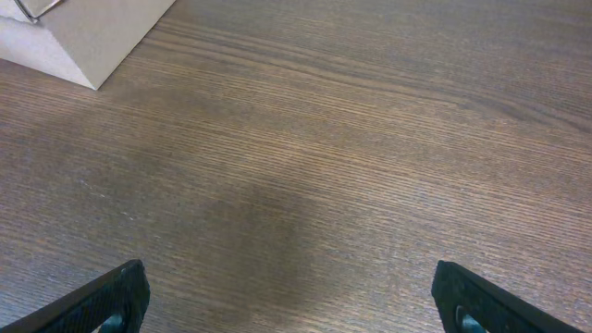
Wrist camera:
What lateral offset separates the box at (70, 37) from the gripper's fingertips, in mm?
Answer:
146 mm to the left.
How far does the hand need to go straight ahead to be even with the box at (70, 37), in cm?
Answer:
Roughly 13.8 cm.
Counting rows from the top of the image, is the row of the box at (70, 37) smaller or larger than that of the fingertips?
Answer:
Smaller.
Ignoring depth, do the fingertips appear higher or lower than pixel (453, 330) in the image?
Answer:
Higher.
